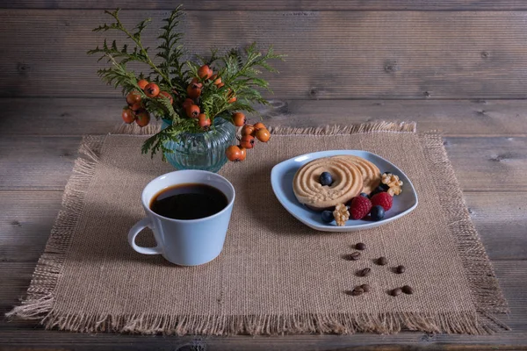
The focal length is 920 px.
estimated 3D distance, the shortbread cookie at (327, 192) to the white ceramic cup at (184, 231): 16 cm
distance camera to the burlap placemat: 85 cm
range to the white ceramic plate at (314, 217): 88 cm
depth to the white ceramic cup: 80 cm
